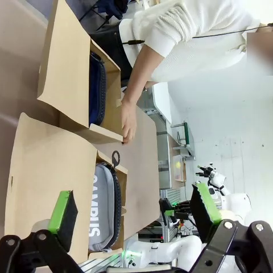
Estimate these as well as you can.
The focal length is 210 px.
How far from the camera would you say the point at <205, 15> is? -> 24.5 inches
Is it more than 10 inches from the camera to the grey case @ <100, 208>? -> yes
What's the range from the camera to the point at <224, 227>? -> 3.6 inches
Which is further off, the point at <88, 220> or the point at <52, 259>? -> the point at <88, 220>
Which one is more in the foreground, the point at <40, 192> or the point at <137, 169>? -> the point at <40, 192>
What's the straight distance from the grey case @ <100, 208> over to the point at <224, 227>? -> 16.6 inches
